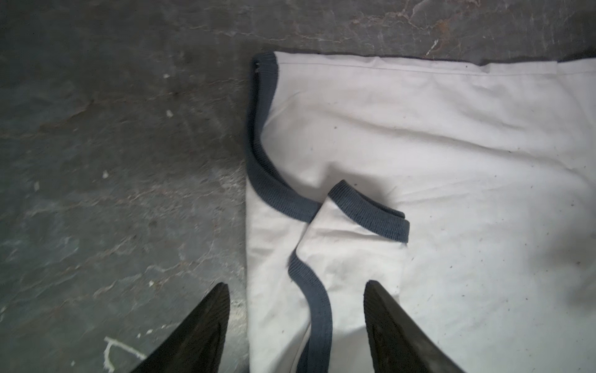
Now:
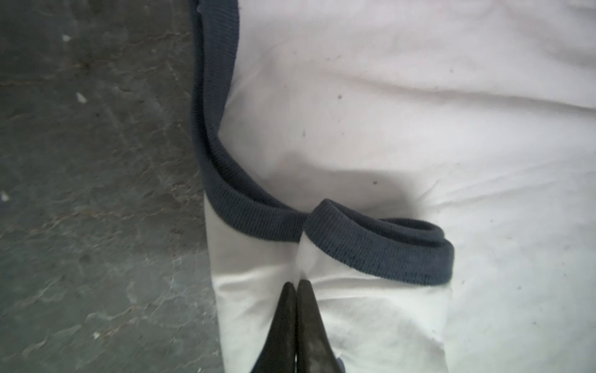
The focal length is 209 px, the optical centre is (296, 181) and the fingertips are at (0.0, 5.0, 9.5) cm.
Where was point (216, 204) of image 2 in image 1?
[256, 185]
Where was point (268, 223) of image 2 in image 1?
[291, 201]
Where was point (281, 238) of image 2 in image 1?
[296, 214]
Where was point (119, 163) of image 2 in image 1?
[187, 158]
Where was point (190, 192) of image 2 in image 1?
[232, 182]
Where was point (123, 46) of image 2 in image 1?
[201, 84]
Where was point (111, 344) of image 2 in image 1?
[161, 291]
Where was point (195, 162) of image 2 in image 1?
[240, 160]
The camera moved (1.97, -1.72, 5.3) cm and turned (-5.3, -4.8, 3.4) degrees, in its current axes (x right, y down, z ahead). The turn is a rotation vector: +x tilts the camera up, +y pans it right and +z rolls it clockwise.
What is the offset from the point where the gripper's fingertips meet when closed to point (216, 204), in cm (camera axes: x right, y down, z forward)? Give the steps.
Same point in image 1: (256, 185)
Lens distortion: small
Corrected for the turn = (256, 185) rotated by (5.3, 4.8, -3.4) degrees = (274, 168)
Shift in x = 274 - 216 = 58 px
Pixels from centre = 274 - 296 = -22 px
Depth = (focal length * move right - pixels from centre * move ahead) / shift = (209 * 1.97 - (-22) * 5.3) / 58 = (411.73 - (-116.6)) / 58 = 528.33 / 58 = 9.1 cm
Right of the camera = (x - centre x) * depth / focal length = (216 - 296) * 9.1 / 209 = -3.5 cm
Down from the camera = (y - centre y) * depth / focal length = (204 - 181) * 9.1 / 209 = 1.0 cm
Offset = (right, down, depth) - fingertips = (-3.5, 1.0, 9.1) - (0.0, 5.0, 9.5) = (-3.5, -4.0, -0.4) cm
Is that point where the fingertips would close? no
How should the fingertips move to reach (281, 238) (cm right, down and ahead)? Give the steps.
Same point in image 1: (296, 214)
Lens distortion: small
Corrected for the turn = (296, 214) rotated by (5.3, 4.8, -3.4) degrees = (315, 194)
Shift in y = 194 - 238 = -44 px
Pixels from centre = 194 - 181 = 13 px
Depth = (focal length * move down - pixels from centre * move ahead) / shift = (209 * (-1.72) - 13 * 5.3) / (-44) = (-359.48 - 68.9) / (-44) = -428.38 / (-44) = 9.7 cm
Right of the camera ~ -0.7 cm
Down from the camera ~ 2.5 cm
Offset = (right, down, depth) - fingertips = (-0.7, 2.5, 9.7) - (0.0, 5.0, 9.5) = (-0.7, -2.5, 0.2) cm
Is that point where the fingertips would close? no
